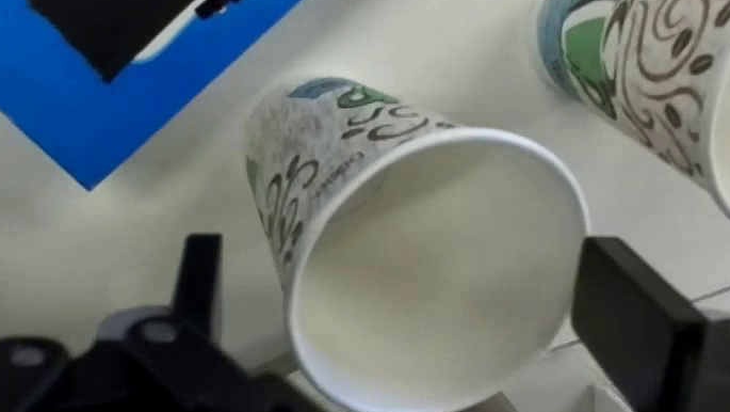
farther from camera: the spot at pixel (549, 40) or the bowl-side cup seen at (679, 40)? the spot at pixel (549, 40)
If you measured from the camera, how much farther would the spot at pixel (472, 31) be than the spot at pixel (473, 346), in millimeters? 71 mm
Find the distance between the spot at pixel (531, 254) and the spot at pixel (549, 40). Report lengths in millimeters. 106 mm
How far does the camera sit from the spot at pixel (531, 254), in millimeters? 240 mm
